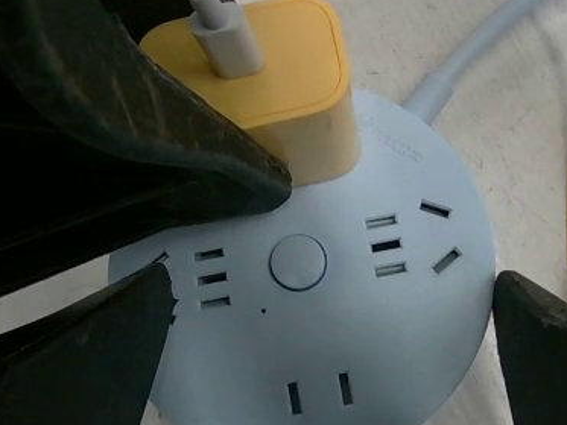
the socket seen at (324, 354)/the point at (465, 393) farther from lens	the point at (465, 393)
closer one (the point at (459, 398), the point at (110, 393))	the point at (110, 393)
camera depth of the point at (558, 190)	17.5 centimeters
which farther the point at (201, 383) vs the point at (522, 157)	the point at (522, 157)
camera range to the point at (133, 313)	13.0 centimeters
